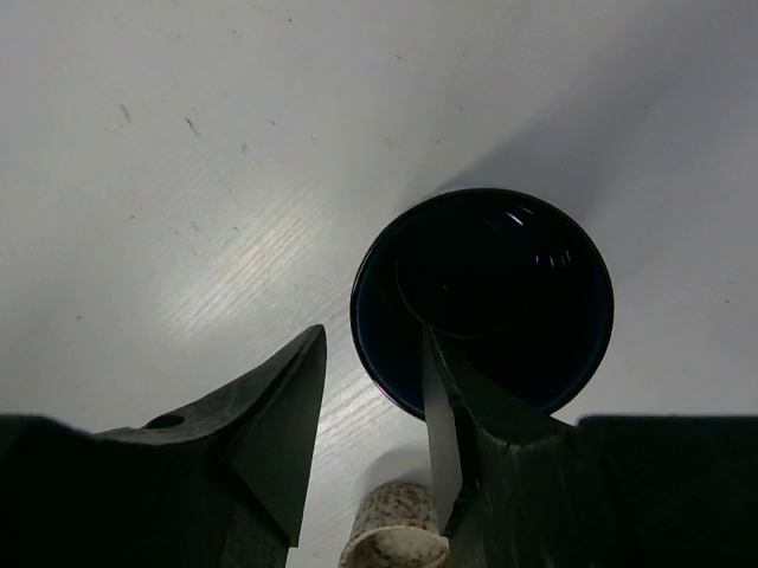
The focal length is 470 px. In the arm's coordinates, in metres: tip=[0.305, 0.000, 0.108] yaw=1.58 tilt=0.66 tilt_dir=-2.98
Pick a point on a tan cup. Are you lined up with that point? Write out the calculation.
Tan cup: at (398, 521)
Where the gripper would land, going straight down: (398, 282)
Error right in the image ≈ 0.002 m
Error up in the image ≈ -0.127 m
Image right, in the arm's axes = (cos(yaw), sin(yaw)) = (cos(1.58), sin(1.58)) = (-0.009, 1.000)
Image up, in the arm's axes = (-sin(yaw), cos(yaw)) = (-1.000, -0.009)
Move = error right × image right + error up × image up = 0.002 × (-0.009, 1.000) + (-0.127) × (-1.000, -0.009) = (0.127, 0.003) m
Goal = tip + move = (0.305, 0.000) + (0.127, 0.003) = (0.432, 0.003) m
Length of the move = √(0.127² + 0.003²) = 0.127 m
Lined up (within 0.02 m)? 0.127 ≥ 0.02, so no
